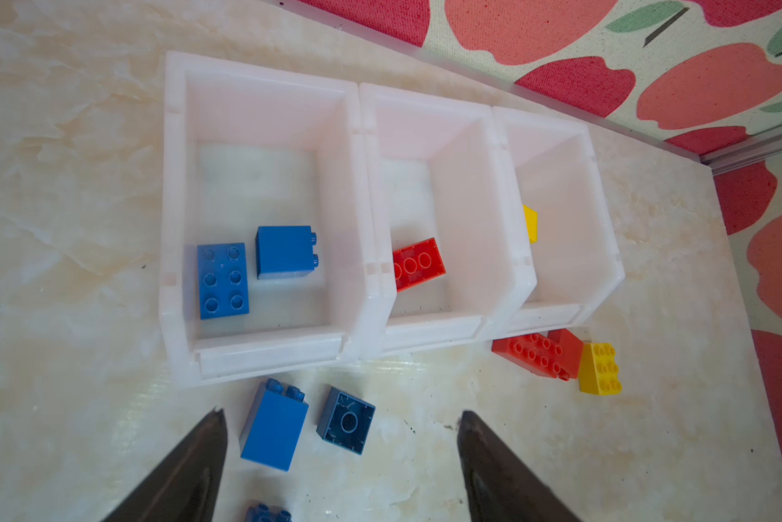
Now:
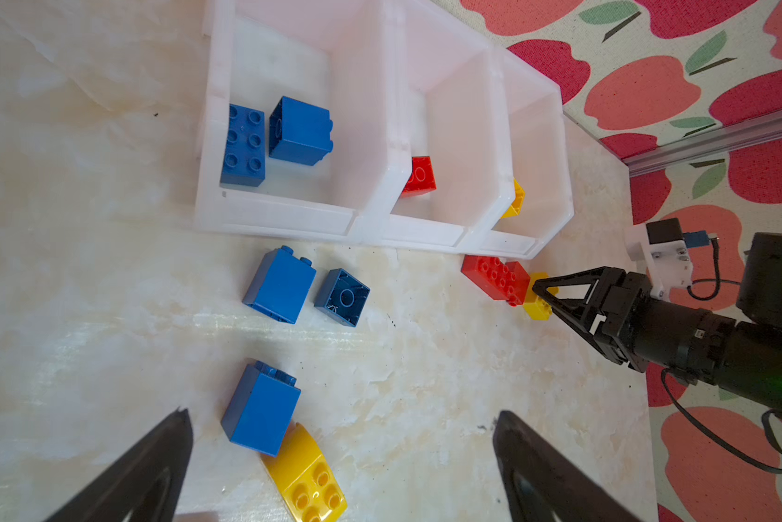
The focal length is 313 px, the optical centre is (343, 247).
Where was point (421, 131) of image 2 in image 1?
[427, 204]
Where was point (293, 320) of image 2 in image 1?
[285, 466]
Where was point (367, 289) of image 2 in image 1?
[372, 408]
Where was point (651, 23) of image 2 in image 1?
[706, 15]
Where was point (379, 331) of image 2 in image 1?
[396, 442]
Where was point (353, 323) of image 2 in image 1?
[358, 450]
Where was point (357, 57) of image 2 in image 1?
[334, 164]
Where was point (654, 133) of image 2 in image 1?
[739, 123]
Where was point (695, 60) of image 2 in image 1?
[780, 40]
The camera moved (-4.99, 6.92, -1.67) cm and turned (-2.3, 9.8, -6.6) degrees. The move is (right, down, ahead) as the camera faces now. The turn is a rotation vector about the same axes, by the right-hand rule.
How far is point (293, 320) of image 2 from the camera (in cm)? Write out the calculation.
Same point in image 1: (285, 466)
Lens distortion: small, but non-square pixels can throw off triangulation
Depth by eye ≈ 20.7 cm
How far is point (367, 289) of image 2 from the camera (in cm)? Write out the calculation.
Same point in image 1: (372, 408)
Lens distortion: small, but non-square pixels can throw off triangulation
Depth by eye ≈ 25.1 cm
